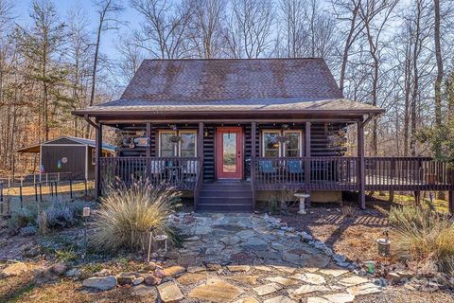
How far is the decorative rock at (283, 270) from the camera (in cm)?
405.5
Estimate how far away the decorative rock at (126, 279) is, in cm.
357.6
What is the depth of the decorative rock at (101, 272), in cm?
379.4
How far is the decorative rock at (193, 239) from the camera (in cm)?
532.0
